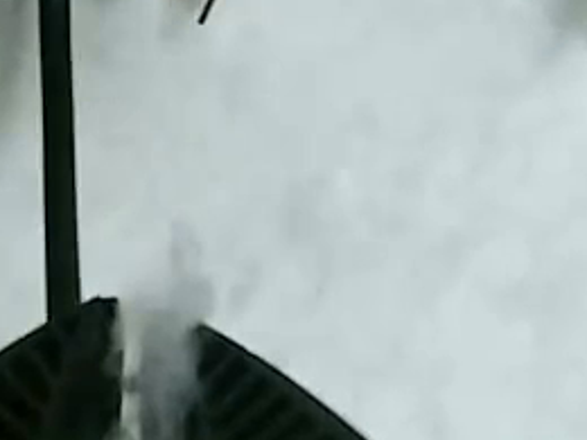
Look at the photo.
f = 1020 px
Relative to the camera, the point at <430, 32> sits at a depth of 18 cm.
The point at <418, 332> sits 18 cm from the camera.
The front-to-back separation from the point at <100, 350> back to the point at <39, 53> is 4 cm.
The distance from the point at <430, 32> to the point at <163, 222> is 6 cm.
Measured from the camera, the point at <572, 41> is 18 cm away.
